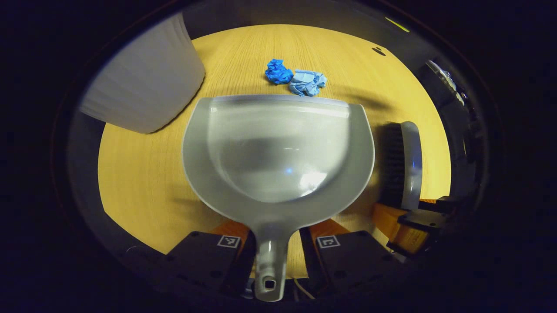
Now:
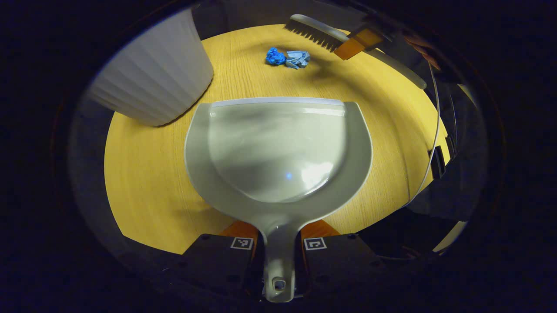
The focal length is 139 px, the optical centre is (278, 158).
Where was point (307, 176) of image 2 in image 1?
moved
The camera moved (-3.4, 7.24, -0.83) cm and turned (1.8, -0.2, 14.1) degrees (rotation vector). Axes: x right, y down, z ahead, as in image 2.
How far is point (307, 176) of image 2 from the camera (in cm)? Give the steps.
Same point in image 1: it moved, so can't triangulate
Depth ≈ 13.4 cm
